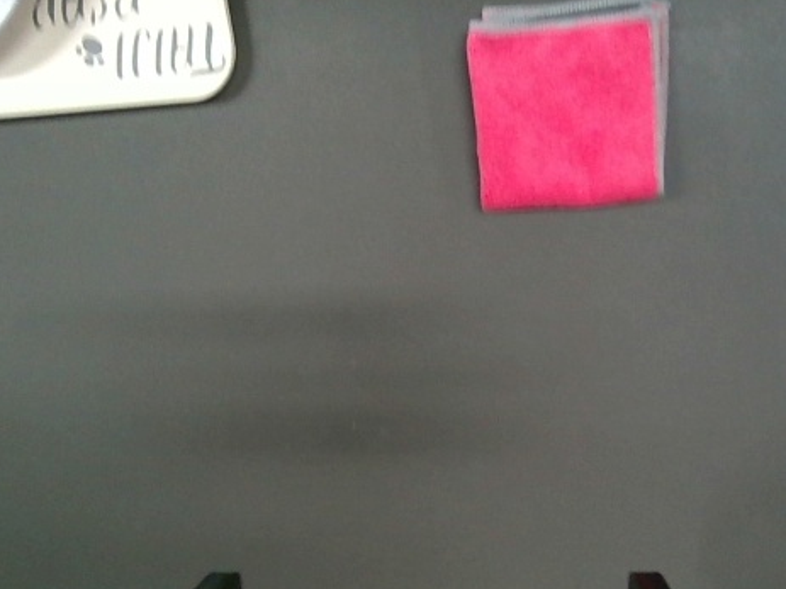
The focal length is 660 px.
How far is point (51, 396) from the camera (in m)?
0.553
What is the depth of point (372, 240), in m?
0.478
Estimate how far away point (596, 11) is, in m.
0.409
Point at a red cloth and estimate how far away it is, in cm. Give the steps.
Pixel: (569, 94)
Edges: (474, 110), (664, 104)
Size in the image = √((664 − 474)² + (110 − 104)²) = 190 px
True size ≈ 12.2 cm
Depth = focal length × true size ÷ size in the image = 660 × 12.2 ÷ 190 = 42.4 cm
